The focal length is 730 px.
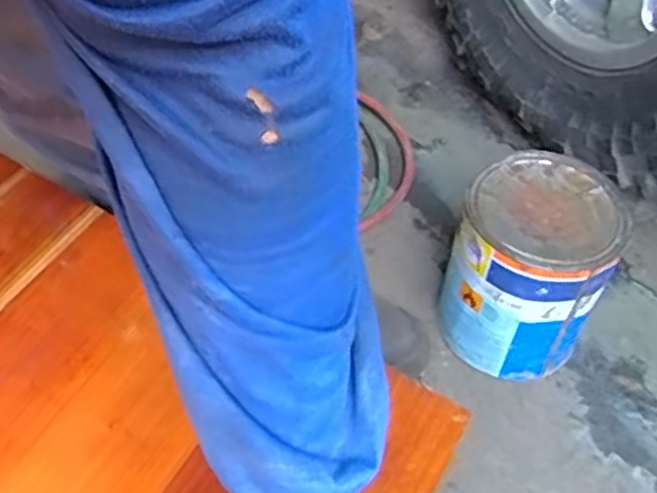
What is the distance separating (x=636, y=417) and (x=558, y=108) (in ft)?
1.349

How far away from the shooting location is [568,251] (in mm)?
721

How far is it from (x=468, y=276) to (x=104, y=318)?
387 millimetres

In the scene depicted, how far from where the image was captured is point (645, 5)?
0.865 m

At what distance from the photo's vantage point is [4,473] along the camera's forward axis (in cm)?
47.9

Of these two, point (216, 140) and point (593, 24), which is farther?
point (593, 24)

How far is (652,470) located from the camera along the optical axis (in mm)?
793

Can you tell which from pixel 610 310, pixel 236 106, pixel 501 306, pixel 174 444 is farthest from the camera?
pixel 610 310

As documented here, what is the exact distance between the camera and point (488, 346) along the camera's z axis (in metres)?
0.823

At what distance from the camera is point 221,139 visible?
257 mm

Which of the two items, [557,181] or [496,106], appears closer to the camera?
[557,181]

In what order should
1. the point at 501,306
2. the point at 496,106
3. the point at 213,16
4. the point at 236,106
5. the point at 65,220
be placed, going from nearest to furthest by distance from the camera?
the point at 213,16 → the point at 236,106 → the point at 65,220 → the point at 501,306 → the point at 496,106

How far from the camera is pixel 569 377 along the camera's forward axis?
85.9cm

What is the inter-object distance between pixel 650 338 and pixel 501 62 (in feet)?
1.429

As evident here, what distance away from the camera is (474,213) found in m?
0.751

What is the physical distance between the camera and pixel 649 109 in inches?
33.79

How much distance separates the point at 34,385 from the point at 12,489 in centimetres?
7.4

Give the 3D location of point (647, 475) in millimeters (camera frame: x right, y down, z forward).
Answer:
(335, 241, 790)

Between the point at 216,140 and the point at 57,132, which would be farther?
the point at 57,132

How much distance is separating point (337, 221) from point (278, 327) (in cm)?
4.8

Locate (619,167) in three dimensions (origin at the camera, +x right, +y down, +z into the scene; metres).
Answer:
(0.361, -0.098, 0.919)

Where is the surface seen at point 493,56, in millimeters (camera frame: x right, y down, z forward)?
(243, -281, 1086)

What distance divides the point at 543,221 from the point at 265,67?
1.853 ft
